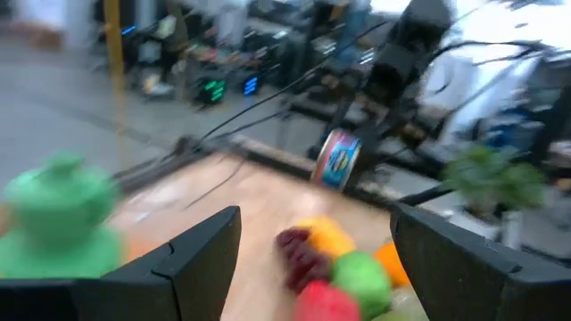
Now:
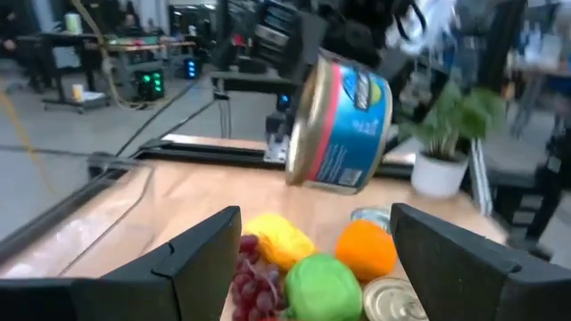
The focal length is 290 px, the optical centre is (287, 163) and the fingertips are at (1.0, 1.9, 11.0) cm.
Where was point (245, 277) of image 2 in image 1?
[302, 254]
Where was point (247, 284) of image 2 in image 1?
[303, 258]
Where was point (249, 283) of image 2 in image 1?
[306, 256]
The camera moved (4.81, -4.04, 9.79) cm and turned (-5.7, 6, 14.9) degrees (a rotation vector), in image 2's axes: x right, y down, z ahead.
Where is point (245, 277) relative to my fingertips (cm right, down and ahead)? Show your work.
Match in image 1: (302, 254)
Lens distortion: small
Without the rotation = (302, 254) rotated by (5.7, -6, -14.9) degrees = (291, 220)
Shift in y = 220 - 277 = -57 px
Pixels from centre = 220 - 163 = 57 px
Depth = (focal length * move down - pixels from centre * move ahead) / shift = (290 * (-4.04) - 57 * 9.79) / (-57) = (-1171.6 - 558.03) / (-57) = -1729.63 / (-57) = 30.3 cm
Right of the camera = (x - centre x) * depth / focal length = (245 - 287) * 30.3 / 290 = -4.4 cm
Down from the camera = (y - centre y) * depth / focal length = (277 - 163) * 30.3 / 290 = 11.9 cm
From the fingertips = (right, down, depth) - fingertips = (-4.4, 11.9, 30.3) - (1.0, 1.9, 11.0) = (-5.4, 10.0, 19.3) cm
Between the fingers? no
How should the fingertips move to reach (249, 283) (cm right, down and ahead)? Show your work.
Match in image 1: (306, 256)
Lens distortion: small
Without the rotation = (306, 256) rotated by (5.7, -6, -14.9) degrees = (295, 221)
Shift in y = 221 - 283 = -62 px
Pixels from centre = 221 - 163 = 58 px
Depth = (focal length * move down - pixels from centre * move ahead) / shift = (290 * (-4.04) - 58 * 9.79) / (-62) = (-1171.6 - 567.82) / (-62) = -1739.42 / (-62) = 28.1 cm
Right of the camera = (x - centre x) * depth / focal length = (249 - 287) * 28.1 / 290 = -3.7 cm
Down from the camera = (y - centre y) * depth / focal length = (283 - 163) * 28.1 / 290 = 11.6 cm
From the fingertips = (right, down, depth) - fingertips = (-3.7, 11.6, 28.1) - (1.0, 1.9, 11.0) = (-4.7, 9.7, 17.1) cm
Between the fingers? no
